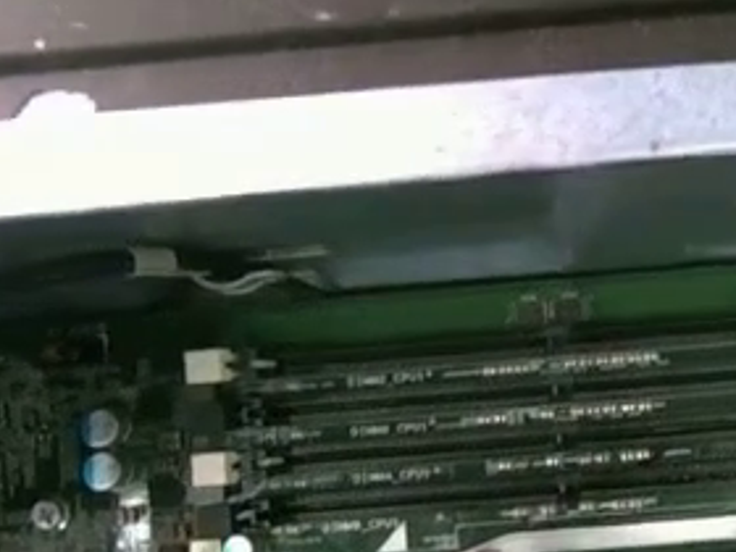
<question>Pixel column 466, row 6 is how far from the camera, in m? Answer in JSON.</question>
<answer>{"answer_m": 0.073}</answer>
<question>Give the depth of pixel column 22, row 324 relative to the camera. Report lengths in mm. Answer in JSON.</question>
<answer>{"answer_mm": 224}</answer>
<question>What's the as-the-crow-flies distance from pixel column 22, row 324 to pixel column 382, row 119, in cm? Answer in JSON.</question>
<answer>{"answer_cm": 16.7}</answer>
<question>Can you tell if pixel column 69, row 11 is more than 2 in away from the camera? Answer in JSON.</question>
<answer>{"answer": true}</answer>
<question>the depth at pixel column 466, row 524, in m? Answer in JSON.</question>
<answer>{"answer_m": 0.216}</answer>
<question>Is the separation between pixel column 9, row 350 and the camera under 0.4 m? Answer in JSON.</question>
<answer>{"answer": true}</answer>
